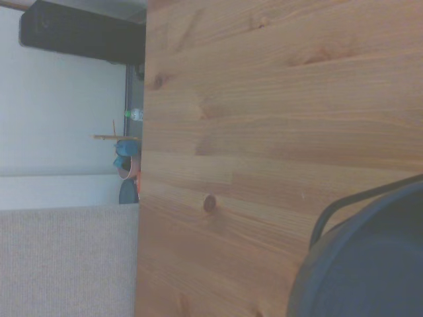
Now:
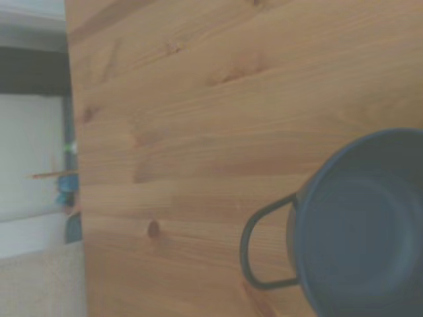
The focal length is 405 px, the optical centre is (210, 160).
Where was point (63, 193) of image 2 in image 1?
[120, 156]
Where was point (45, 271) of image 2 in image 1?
[101, 227]
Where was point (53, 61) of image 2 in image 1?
[126, 26]
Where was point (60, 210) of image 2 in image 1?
[115, 172]
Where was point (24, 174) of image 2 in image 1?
[87, 133]
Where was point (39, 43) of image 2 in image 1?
[114, 8]
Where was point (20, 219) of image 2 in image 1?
[78, 175]
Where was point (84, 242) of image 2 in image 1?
[141, 205]
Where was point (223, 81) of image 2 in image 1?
[305, 62]
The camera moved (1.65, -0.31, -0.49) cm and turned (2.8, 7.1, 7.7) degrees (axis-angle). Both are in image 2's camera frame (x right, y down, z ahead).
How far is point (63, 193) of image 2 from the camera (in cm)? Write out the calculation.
Match in image 1: (120, 156)
Lens distortion: small
Corrected for the turn = (120, 156) rotated by (-2.8, -7.1, -7.7) degrees = (67, 192)
Shift in x = 67 - 63 = 4 px, too small to triangulate
Depth by eye ≈ 189.8 cm
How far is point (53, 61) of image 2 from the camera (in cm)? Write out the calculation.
Match in image 1: (126, 26)
Lens distortion: small
Corrected for the turn = (126, 26) rotated by (-2.8, -7.1, -7.7) degrees = (57, 59)
Shift in x = 57 - 53 = 4 px, too small to triangulate
Depth by eye ≈ 177.0 cm
